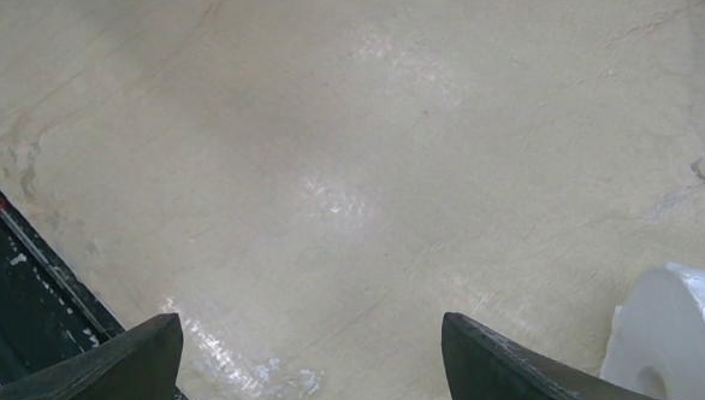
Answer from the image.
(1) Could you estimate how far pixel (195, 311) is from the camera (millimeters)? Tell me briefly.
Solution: Looks like 290 mm.
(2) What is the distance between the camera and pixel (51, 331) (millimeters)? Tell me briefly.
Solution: Maybe 298 mm.
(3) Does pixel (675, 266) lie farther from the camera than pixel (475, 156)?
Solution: no
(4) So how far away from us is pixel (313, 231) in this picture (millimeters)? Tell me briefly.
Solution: Depth: 290 mm.
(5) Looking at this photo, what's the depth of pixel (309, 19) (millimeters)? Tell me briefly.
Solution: I'd say 323 mm.
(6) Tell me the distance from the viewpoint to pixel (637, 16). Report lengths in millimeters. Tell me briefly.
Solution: Somewhere near 288 mm.
